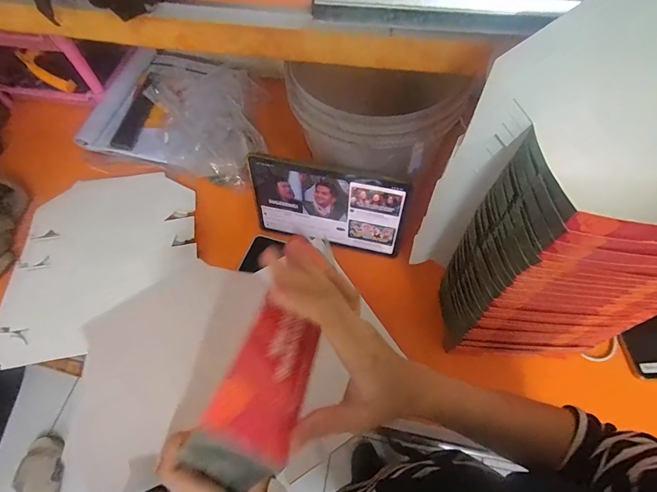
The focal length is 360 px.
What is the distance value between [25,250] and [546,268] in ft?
2.597

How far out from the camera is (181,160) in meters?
0.666

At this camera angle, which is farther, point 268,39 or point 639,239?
point 268,39

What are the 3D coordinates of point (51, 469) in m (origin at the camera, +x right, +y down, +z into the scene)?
(-0.895, 0.720, 1.149)

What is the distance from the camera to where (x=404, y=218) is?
55.7 centimetres

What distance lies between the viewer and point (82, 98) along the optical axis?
0.791 m

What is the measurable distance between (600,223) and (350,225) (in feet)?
1.211

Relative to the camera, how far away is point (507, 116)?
1.057ft

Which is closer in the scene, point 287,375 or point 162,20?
point 287,375

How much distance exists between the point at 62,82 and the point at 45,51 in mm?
68

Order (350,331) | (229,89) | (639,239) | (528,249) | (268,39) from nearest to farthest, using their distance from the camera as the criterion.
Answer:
1. (350,331)
2. (639,239)
3. (528,249)
4. (268,39)
5. (229,89)

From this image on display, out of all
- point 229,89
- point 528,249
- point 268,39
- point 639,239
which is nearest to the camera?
point 639,239

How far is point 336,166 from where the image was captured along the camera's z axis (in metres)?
0.524

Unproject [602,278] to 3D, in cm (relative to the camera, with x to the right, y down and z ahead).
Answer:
(24.8, 2.9, 32.2)

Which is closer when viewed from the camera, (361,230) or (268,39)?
(268,39)

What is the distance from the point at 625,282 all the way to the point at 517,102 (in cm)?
19.2

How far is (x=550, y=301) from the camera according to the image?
0.370m

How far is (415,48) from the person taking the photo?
1.233 ft

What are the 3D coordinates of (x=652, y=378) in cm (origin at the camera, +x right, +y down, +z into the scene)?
(46.3, 18.9, 51.0)

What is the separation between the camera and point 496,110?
1.042 feet

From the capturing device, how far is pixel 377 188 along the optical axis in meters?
0.523

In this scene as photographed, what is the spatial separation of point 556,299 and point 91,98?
94.0cm
